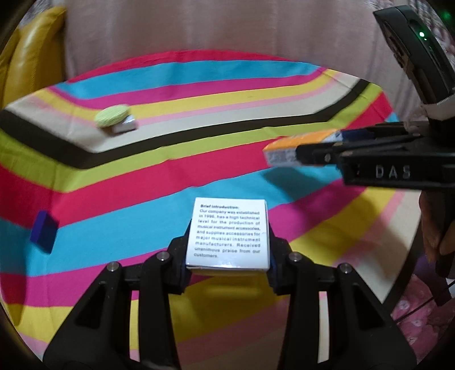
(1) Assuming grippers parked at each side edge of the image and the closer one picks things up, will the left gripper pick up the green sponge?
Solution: Yes.
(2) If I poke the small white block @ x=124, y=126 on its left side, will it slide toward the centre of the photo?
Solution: Yes.
